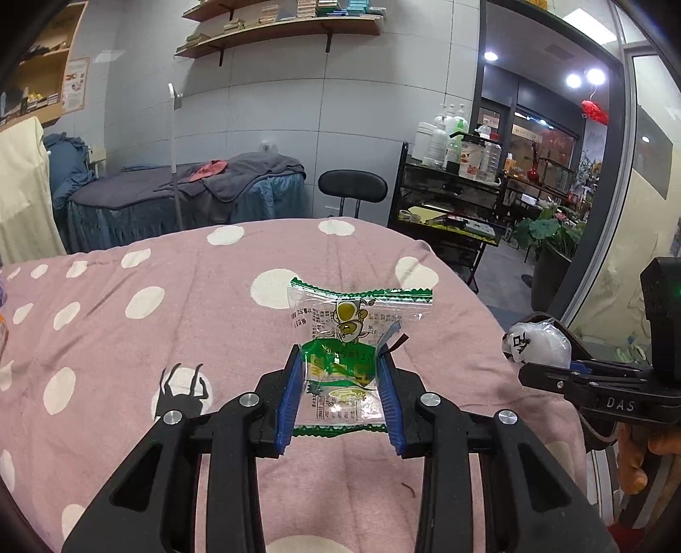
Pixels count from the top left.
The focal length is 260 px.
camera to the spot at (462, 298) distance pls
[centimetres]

33.1

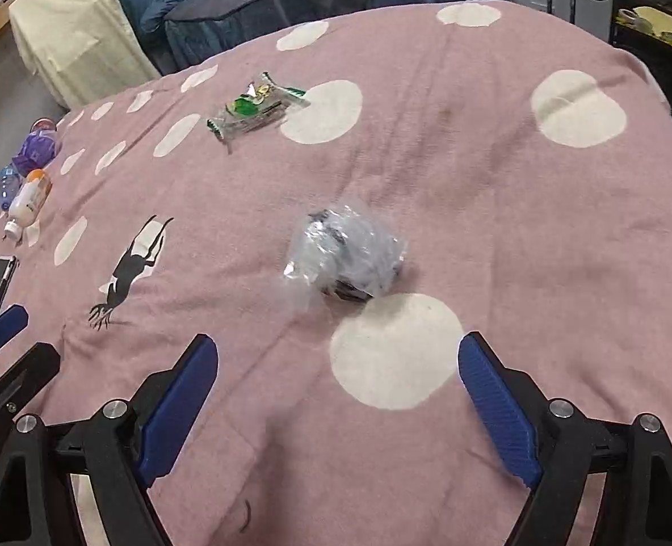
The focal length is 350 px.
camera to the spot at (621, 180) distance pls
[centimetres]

13.5

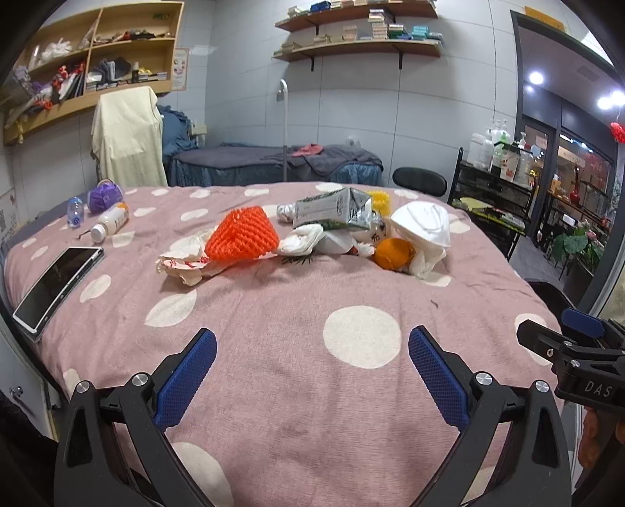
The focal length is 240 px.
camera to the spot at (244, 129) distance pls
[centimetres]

204.2

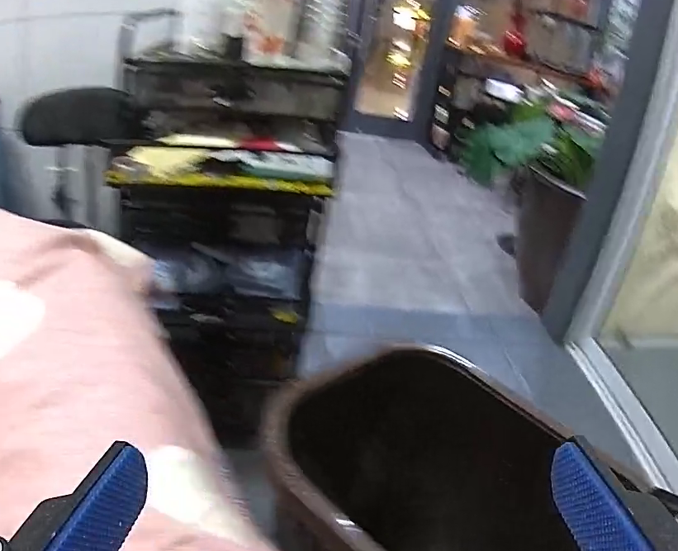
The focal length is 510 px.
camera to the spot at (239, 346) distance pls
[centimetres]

94.6

